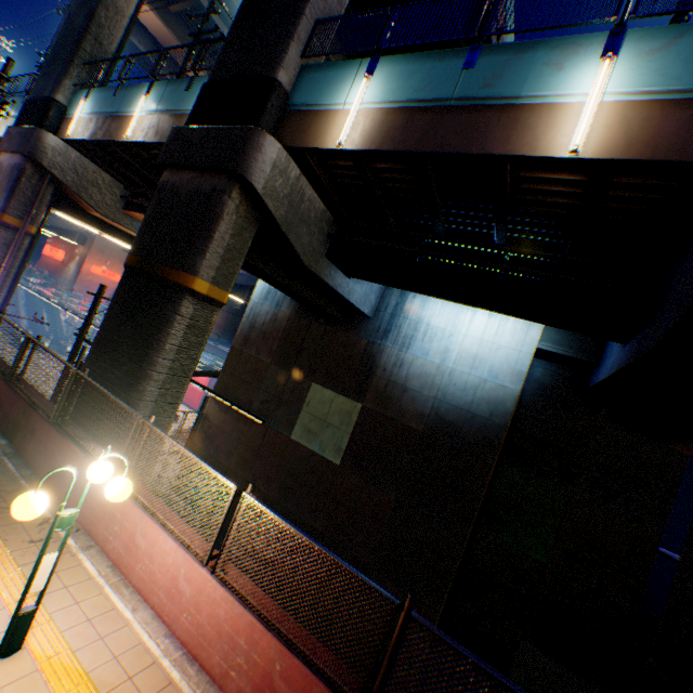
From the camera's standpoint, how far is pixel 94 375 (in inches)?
384

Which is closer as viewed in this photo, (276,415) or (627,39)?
(627,39)

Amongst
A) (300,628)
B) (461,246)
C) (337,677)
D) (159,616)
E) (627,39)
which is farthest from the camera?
(461,246)

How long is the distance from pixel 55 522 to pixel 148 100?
1542 cm

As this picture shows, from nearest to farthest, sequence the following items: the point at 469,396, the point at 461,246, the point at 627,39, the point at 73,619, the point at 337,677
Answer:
1. the point at 337,677
2. the point at 73,619
3. the point at 627,39
4. the point at 461,246
5. the point at 469,396

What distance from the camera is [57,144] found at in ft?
52.5

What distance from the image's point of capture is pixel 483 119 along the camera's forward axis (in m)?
7.11

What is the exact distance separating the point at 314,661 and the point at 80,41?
2475 centimetres

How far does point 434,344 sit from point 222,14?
27432 millimetres

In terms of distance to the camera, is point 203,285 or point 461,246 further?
point 461,246

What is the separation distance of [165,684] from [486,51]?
12.0 m

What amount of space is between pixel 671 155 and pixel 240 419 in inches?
746

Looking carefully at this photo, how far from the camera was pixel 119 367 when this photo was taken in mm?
9359

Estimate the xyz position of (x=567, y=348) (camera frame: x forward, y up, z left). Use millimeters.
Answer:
(13289, -62, -8493)

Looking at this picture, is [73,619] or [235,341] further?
[235,341]

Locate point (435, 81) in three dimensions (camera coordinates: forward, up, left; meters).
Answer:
(7.78, 5.94, -2.01)

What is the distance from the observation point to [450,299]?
39.1 feet

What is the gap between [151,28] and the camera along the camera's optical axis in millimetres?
26781

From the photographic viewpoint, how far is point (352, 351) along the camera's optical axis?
17172 mm

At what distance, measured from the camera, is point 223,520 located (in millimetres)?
4809

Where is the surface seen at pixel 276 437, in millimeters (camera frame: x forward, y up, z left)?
(17953, -4741, 3619)

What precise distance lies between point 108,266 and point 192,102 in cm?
4519

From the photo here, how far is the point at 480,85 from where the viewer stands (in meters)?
7.28
